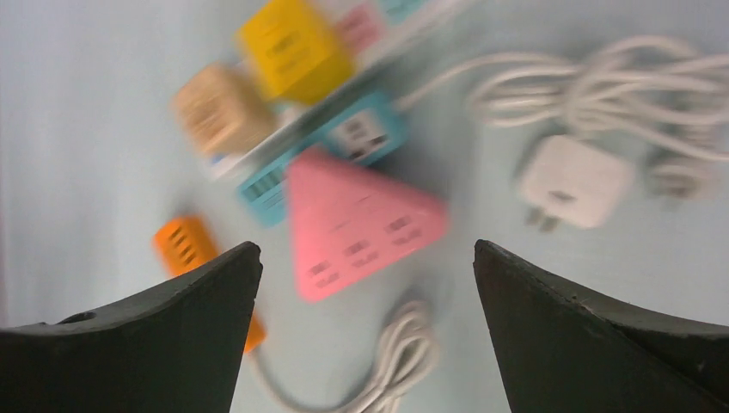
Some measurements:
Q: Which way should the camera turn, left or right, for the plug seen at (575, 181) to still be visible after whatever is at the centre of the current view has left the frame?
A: Right
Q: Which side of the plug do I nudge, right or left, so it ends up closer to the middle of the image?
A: Right
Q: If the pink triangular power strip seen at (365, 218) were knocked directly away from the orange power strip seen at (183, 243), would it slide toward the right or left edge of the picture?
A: Right
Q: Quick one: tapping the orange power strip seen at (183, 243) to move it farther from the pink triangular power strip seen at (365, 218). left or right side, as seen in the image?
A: Right
